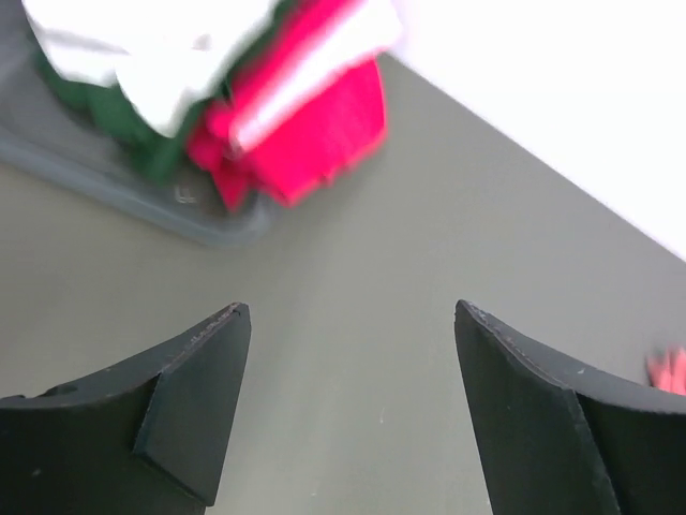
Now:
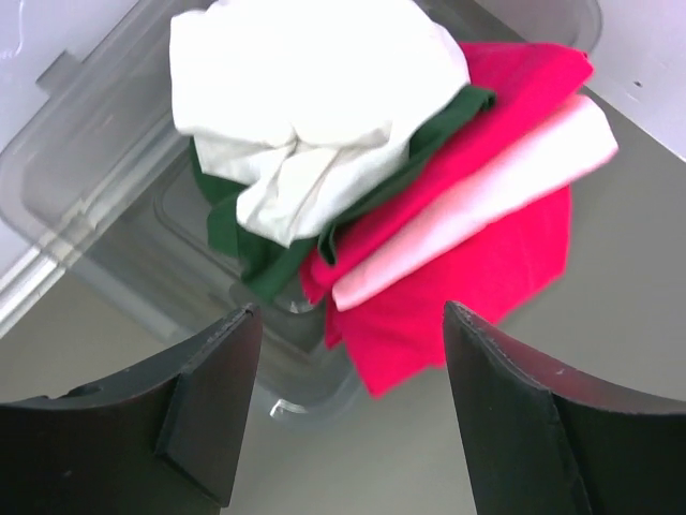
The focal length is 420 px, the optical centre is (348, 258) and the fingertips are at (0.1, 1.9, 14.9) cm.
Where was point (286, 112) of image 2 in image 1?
[149, 22]
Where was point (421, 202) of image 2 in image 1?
[287, 47]
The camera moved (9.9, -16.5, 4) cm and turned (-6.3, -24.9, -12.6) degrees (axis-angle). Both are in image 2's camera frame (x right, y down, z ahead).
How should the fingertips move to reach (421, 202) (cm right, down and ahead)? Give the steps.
In image 1: (287, 47)
Lens distortion: small
Without the rotation = (287, 47) rotated by (6.3, 24.9, 12.6) degrees = (535, -18)
Disparity in y = -18 − 202 = -220 px
Pixels from centre = -18 − 258 = -276 px
Depth = (focal length × move down − pixels from centre × move ahead) ÷ disparity = (420 × (-16.5) − (-276) × 4) ÷ (-220) = (-6930 − (-1104)) ÷ (-220) = -5826 ÷ (-220) = 26.5 cm
Right of the camera = (x − centre x) × depth ÷ focal length = (421 − 348) × 26.5 ÷ 420 = 4.6 cm
Down from the camera = (y − centre y) × depth ÷ focal length = (202 − 258) × 26.5 ÷ 420 = -3.5 cm
Offset = (right, down, depth) − fingertips = (4.6, -3.5, 26.5) − (0.1, 1.9, 14.9) = (4.5, -5.4, 11.6) cm
Would the fingertips close on that exact spot? no
